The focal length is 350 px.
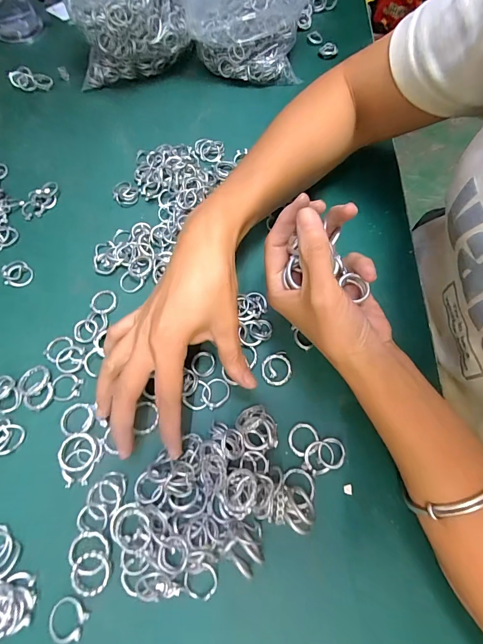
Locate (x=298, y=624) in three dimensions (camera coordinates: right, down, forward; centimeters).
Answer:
(3.7, 18.8, 23.7)

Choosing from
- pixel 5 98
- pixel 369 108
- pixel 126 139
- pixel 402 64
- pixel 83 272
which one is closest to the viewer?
pixel 402 64

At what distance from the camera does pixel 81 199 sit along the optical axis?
36.8 centimetres

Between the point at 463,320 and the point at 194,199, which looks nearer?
the point at 463,320

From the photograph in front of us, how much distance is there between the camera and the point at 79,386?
292mm

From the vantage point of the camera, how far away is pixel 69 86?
0.439m

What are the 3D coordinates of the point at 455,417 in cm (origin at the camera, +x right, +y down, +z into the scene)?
(13.8, 6.0, 22.1)

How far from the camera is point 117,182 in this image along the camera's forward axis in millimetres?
369

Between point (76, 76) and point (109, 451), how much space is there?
0.466 metres

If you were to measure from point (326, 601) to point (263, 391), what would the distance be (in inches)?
5.36

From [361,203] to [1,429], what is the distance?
1.217 ft

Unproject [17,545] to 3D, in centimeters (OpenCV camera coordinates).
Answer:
(-14.7, 14.5, 25.4)

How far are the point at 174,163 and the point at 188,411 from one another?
24.5 centimetres

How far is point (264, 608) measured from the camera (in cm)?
23.9

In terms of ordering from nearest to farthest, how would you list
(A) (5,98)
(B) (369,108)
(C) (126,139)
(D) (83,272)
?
(B) (369,108) < (D) (83,272) < (C) (126,139) < (A) (5,98)

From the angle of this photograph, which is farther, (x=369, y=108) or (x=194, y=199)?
(x=194, y=199)

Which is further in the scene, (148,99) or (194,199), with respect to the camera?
(148,99)

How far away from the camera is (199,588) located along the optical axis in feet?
0.788

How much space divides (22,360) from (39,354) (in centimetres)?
1.3

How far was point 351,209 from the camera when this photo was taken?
0.212 metres

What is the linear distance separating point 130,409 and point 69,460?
0.236 feet

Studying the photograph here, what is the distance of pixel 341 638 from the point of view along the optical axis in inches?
9.18

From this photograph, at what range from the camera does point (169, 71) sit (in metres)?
0.436
